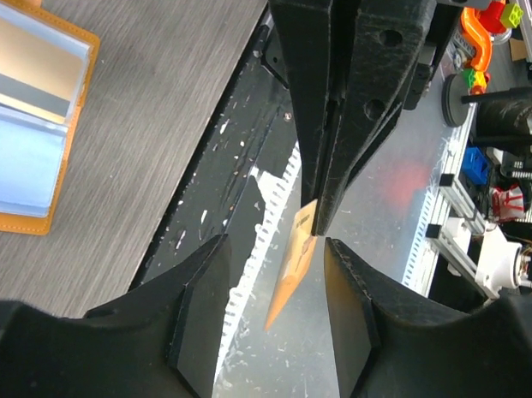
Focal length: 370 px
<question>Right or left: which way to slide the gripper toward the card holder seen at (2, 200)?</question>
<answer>Left, that's it.</answer>
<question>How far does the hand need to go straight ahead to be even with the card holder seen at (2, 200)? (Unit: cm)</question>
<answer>Roughly 7.5 cm ahead of the tips.</answer>
